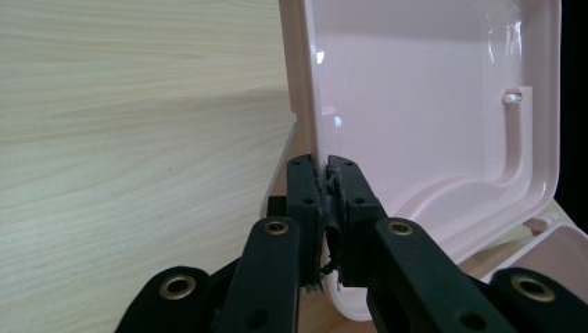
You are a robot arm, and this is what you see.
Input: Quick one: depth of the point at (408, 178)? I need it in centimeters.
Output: around 20.8 cm
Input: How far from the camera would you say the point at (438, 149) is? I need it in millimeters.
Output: around 221 mm
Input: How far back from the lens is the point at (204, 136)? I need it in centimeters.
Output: around 28.5 cm
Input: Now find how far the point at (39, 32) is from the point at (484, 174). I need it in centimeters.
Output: around 41.2 cm
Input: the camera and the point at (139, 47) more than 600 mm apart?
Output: nope
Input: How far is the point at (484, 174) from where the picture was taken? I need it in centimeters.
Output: around 24.6 cm
